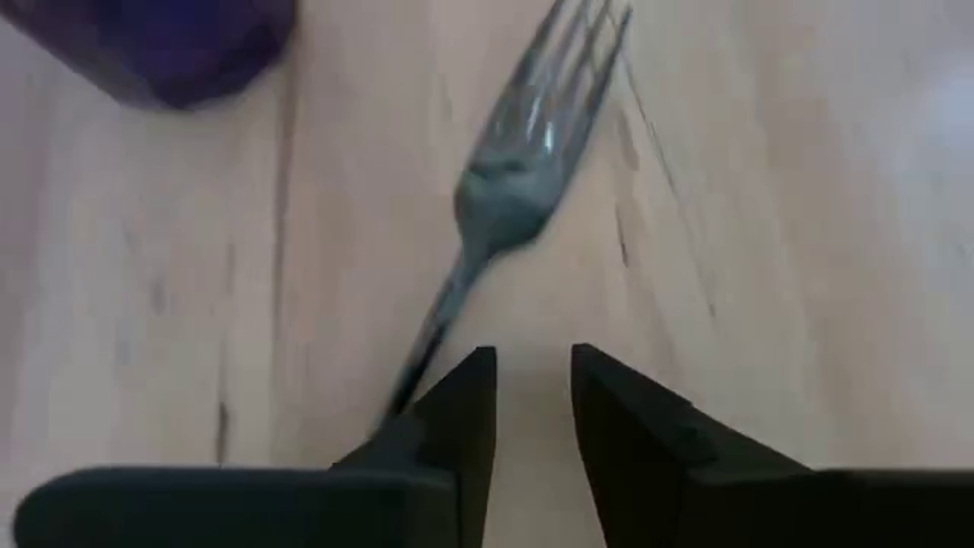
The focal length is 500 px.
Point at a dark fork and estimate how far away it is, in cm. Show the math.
Pixel: (515, 180)
Edges: (455, 191), (540, 230)
Apparent size = sqrt((540 - 455)^2 + (230 - 191)^2) = 94 px
Real size: about 2.2 cm
Distance = focal length * real size / apparent size = 500 * 2.2 / 94 = 11.7 cm
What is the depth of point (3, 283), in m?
0.110
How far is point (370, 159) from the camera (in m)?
0.119
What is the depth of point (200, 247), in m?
0.114
